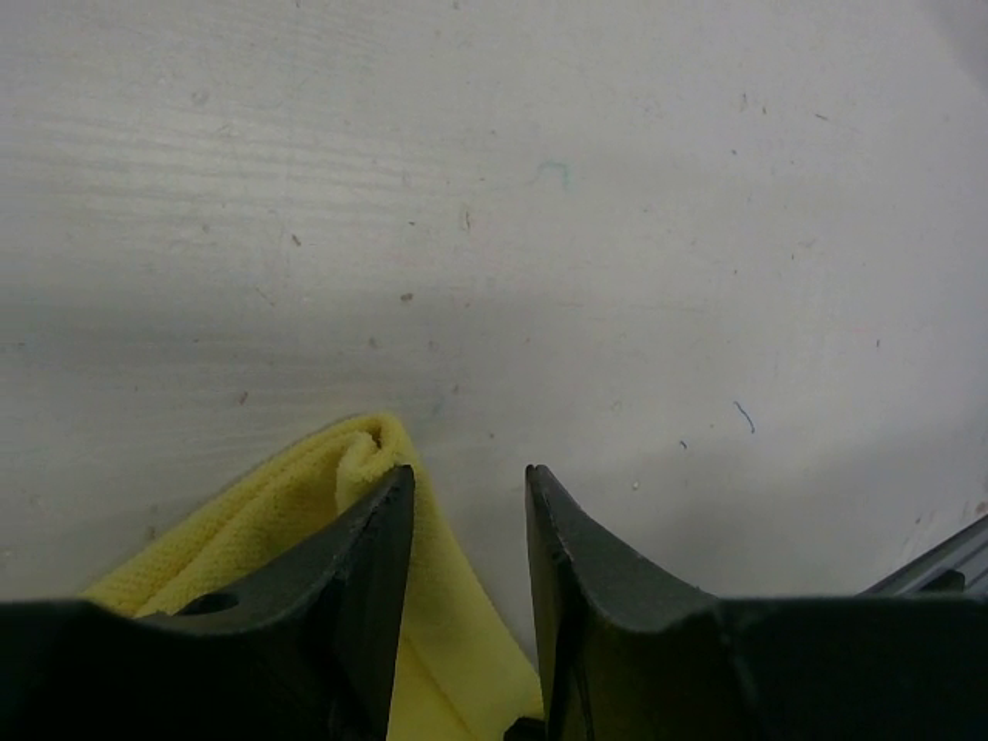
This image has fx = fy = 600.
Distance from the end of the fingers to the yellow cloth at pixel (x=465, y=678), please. 7.1 cm.
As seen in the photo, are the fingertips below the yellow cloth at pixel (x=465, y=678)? No.
